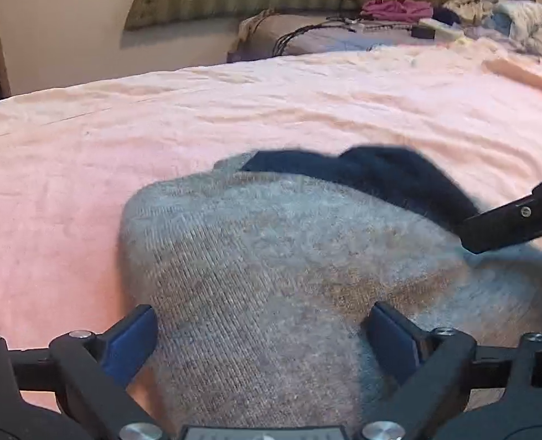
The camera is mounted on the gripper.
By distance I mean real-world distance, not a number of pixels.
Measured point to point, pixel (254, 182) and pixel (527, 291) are 14 centimeters apart.
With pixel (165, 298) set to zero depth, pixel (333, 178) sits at 7 centimeters.
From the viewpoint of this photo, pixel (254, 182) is 22 centimeters away.
